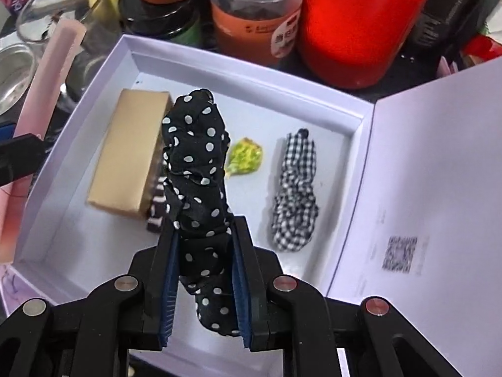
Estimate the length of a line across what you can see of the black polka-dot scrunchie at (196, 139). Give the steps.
Actual span ≈ 2.2 cm
Edge pixels: (166, 215), (229, 211)
Span in the image = sqrt((229 - 166)^2 + (215 - 211)^2) = 63 px
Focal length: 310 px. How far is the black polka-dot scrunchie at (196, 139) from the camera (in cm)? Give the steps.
Distance from the camera = focal length * actual span / span in the image = 310 * 2.2 / 63 = 10.8 cm
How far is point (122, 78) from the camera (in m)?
0.280
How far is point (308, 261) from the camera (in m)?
0.217
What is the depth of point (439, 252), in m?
0.106
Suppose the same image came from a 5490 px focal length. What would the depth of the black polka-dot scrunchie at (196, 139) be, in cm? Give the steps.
Distance from the camera = focal length * actual span / span in the image = 5490 * 2.2 / 63 = 191.7 cm
